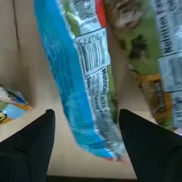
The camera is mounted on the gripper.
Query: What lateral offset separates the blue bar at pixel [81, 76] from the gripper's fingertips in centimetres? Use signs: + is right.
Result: -0.8
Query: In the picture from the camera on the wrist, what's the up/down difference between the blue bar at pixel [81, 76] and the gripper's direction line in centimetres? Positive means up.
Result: 3.5
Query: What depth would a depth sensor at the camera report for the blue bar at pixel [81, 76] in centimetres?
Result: 7.9
